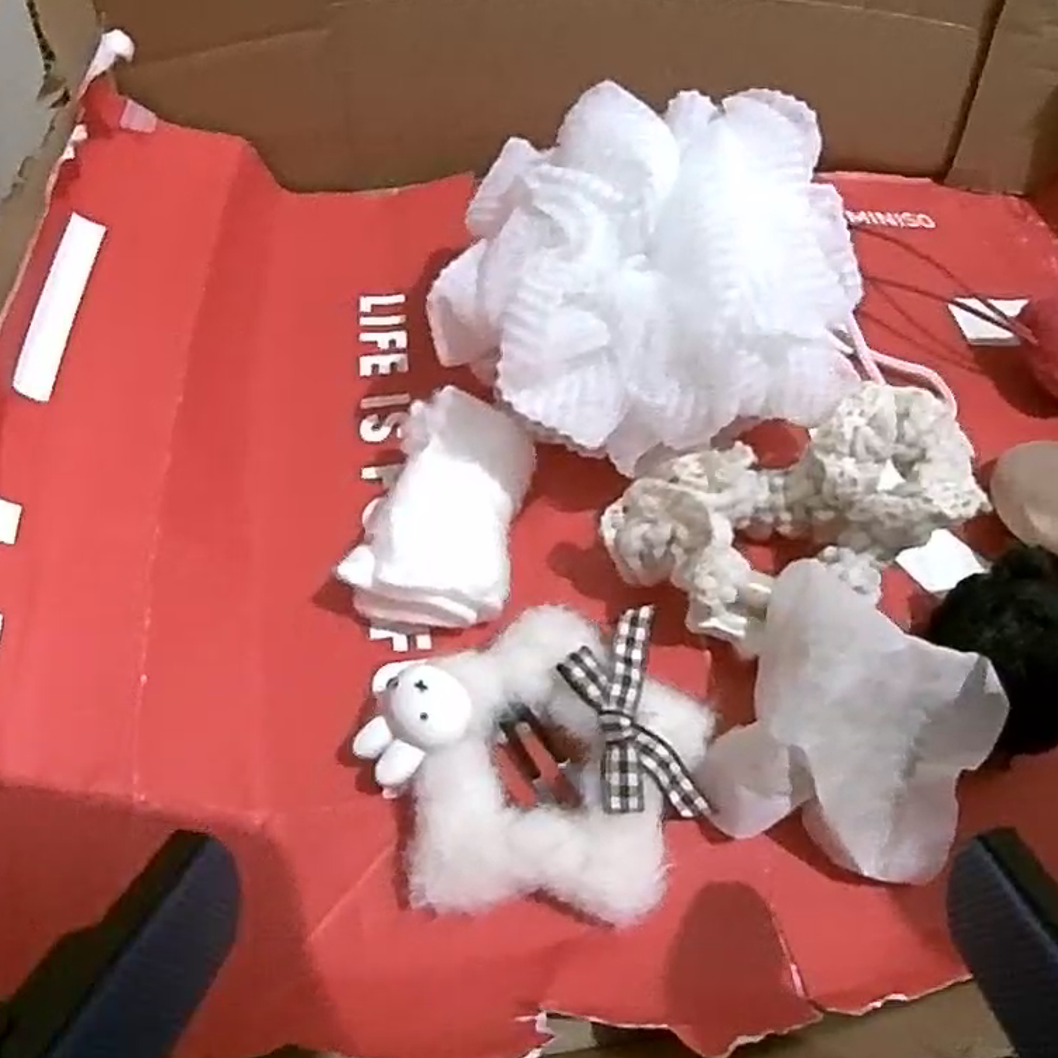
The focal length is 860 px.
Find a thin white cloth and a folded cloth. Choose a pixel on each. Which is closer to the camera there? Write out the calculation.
Thin white cloth: at (850, 728), depth ≈ 14.5 cm
Folded cloth: at (443, 531), depth ≈ 16.8 cm
Compare the depths: 14.5 < 16.8
Closer: thin white cloth
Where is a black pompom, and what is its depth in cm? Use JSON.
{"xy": [1019, 644], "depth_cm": 15.3}
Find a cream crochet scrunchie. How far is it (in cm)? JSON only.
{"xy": [801, 503], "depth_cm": 17.5}
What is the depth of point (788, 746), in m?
0.142
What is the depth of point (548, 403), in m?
0.159
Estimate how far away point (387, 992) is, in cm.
13.7
